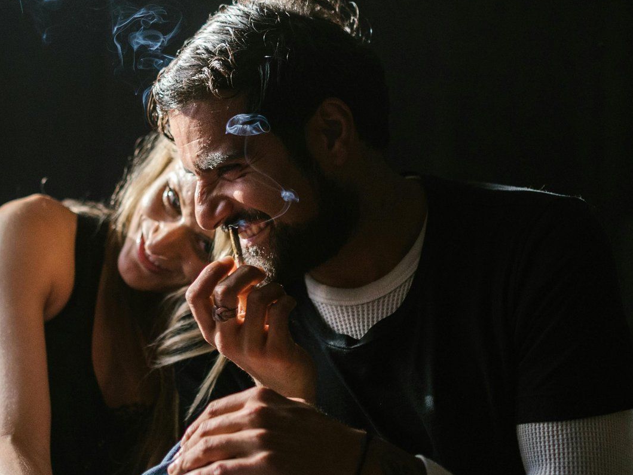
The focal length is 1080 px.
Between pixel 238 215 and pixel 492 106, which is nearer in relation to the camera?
pixel 238 215

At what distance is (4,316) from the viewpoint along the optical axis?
1.34 m

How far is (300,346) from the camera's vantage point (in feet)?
4.21

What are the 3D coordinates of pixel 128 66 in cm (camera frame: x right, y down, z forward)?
(-58, -52, 327)

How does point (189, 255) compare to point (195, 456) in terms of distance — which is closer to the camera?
point (195, 456)

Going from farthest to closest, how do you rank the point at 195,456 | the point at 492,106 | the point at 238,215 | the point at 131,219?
the point at 492,106
the point at 131,219
the point at 238,215
the point at 195,456

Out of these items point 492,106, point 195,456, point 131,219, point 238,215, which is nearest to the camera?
point 195,456

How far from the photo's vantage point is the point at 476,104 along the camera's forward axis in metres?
3.31

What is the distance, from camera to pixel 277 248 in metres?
1.22

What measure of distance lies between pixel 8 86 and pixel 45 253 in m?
1.88

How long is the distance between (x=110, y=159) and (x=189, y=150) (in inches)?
79.5

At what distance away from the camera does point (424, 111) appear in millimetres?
3295

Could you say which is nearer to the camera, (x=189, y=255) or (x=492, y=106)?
(x=189, y=255)

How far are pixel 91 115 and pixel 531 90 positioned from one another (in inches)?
52.1

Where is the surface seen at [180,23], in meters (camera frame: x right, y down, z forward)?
(-0.40, -0.62, 3.11)

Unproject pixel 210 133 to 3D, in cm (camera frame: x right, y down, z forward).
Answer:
(-12, -12, 120)

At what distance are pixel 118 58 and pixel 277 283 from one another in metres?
2.14

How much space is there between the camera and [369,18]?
327cm

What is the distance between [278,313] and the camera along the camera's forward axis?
1252mm

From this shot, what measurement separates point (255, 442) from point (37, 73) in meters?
2.48

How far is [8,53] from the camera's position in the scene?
3.16 meters

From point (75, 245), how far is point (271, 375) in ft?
1.33

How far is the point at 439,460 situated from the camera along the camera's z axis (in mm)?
1157
